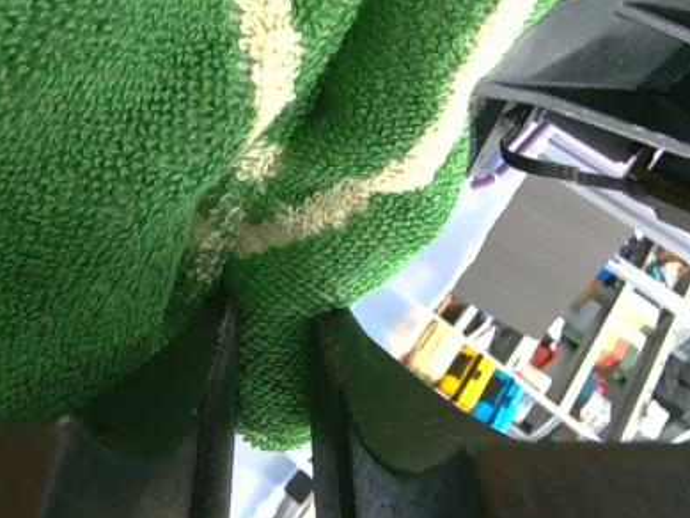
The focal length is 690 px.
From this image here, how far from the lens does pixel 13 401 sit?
0.095 metres

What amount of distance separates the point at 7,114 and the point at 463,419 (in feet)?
0.198

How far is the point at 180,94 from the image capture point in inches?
3.35

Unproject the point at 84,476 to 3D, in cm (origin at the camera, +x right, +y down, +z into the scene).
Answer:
(-1.4, 1.2, 3.7)

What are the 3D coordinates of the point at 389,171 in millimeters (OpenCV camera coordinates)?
(7, -14, 113)

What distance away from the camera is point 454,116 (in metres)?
0.111

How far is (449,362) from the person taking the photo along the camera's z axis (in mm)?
4758

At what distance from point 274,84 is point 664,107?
106mm

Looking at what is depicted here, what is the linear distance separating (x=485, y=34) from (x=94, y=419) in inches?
3.02

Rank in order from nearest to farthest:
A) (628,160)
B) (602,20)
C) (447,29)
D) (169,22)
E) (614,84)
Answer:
(169,22)
(447,29)
(602,20)
(614,84)
(628,160)

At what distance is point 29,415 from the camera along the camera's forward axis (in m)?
0.098

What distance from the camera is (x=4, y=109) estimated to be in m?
0.069

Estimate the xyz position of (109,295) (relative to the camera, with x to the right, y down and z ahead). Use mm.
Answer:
(-34, 5, 97)

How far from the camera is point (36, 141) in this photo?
7.4 cm

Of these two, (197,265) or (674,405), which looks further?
(674,405)

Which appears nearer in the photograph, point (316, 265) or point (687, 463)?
point (687, 463)

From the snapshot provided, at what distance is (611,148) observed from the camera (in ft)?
1.264

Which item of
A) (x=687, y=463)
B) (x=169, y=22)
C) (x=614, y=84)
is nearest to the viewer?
(x=687, y=463)

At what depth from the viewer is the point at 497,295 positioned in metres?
2.891

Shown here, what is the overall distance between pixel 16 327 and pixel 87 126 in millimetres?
30

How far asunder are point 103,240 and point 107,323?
0.053 ft

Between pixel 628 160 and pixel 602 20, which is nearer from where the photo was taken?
pixel 602 20

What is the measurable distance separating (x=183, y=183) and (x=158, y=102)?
1.4 cm
